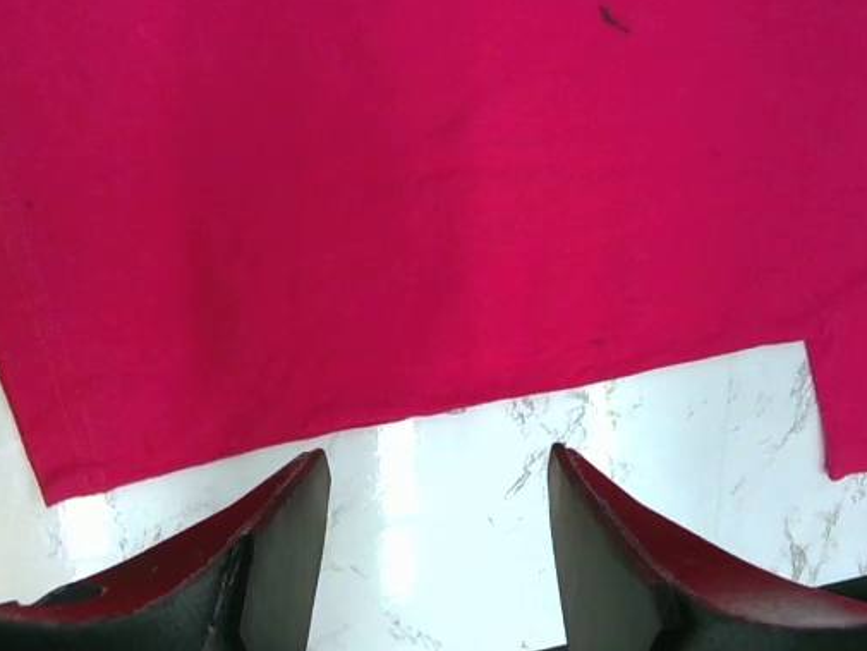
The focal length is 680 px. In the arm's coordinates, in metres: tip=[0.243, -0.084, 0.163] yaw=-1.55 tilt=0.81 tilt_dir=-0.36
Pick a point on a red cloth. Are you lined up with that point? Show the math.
Red cloth: at (270, 203)
Where the gripper would land, going straight down: (310, 376)
Gap right in the image ≈ -0.015 m
Gap up in the image ≈ 0.071 m
Image right, in the arm's axes = (cos(yaw), sin(yaw)) = (cos(-1.55), sin(-1.55)) = (0.021, -1.000)
Image up, in the arm's axes = (-sin(yaw), cos(yaw)) = (1.000, 0.021)
Move = gap right · image right + gap up · image up = -0.015 · (0.021, -1.000) + 0.071 · (1.000, 0.021) = (0.071, 0.016) m
Target = tip + move = (0.243, -0.084) + (0.071, 0.016) = (0.314, -0.068) m
Length of the move = √(0.071² + 0.016²) = 0.073 m
Lined up (within 0.02 m)? 0.073 ≥ 0.02, so no
